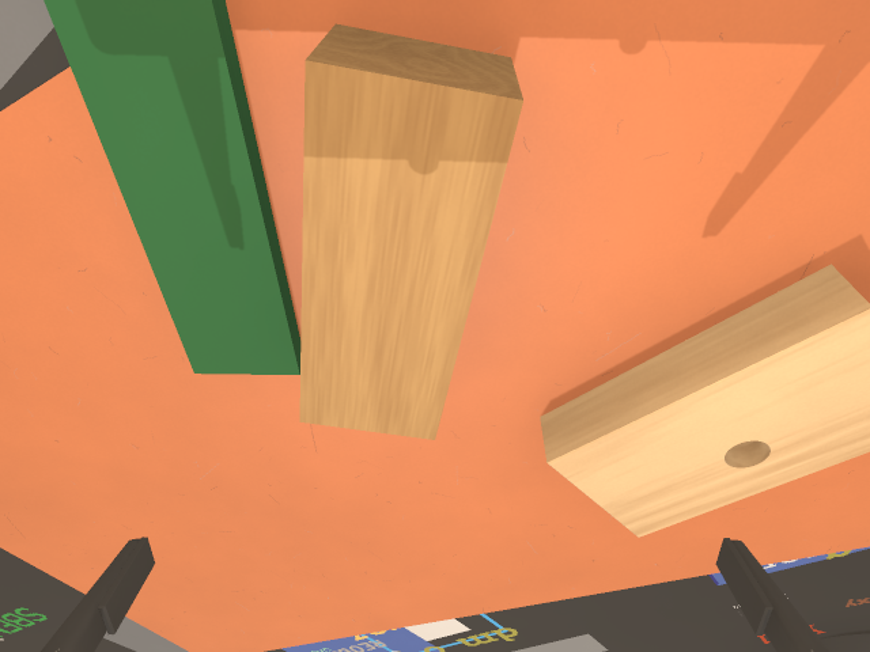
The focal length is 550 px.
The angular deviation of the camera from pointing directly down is 39°.
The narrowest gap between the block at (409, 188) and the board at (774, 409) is 0.040 metres.
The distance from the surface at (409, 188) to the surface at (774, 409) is 0.117 metres.
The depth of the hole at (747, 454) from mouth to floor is 0.007 metres.
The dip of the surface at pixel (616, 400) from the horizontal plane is 90°.
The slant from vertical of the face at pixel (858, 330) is 90°.
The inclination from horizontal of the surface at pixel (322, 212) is 0°.
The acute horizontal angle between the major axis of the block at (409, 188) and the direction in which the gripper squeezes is 81°.
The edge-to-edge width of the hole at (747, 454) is 0.013 metres.
